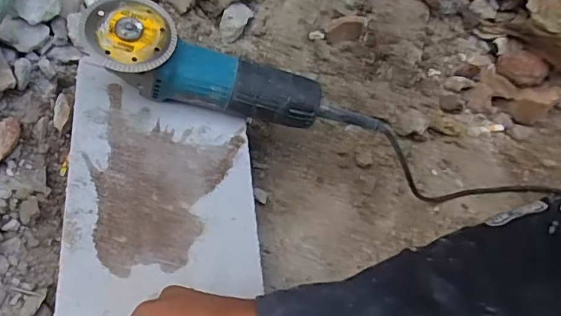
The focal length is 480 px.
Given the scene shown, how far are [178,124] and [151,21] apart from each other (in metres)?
0.122

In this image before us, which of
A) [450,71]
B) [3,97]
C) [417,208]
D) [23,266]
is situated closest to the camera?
[23,266]

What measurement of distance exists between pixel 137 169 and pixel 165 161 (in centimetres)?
3.2

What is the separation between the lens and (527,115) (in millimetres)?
779

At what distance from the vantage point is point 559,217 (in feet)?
1.059

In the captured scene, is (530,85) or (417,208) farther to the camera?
(530,85)

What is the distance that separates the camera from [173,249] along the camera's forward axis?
0.485 meters

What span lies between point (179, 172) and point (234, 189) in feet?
0.206

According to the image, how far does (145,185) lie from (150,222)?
0.130 feet

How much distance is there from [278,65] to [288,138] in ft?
0.354

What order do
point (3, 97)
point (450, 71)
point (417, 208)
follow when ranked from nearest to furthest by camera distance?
point (3, 97) < point (417, 208) < point (450, 71)

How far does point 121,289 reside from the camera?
45.3cm

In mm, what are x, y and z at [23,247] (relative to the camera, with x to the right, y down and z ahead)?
(-266, 94, 475)

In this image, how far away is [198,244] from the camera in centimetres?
49.4

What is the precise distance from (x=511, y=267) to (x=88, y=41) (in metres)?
0.389

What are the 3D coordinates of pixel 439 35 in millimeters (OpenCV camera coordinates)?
(227, -182, 750)

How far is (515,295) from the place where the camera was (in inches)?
12.32

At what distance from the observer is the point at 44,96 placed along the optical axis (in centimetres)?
54.4

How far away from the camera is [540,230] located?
32.2 centimetres

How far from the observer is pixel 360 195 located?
0.677 metres

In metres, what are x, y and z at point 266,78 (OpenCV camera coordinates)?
(-0.016, -0.088, 0.534)

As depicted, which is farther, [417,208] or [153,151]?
[417,208]

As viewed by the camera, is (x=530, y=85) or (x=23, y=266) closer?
(x=23, y=266)
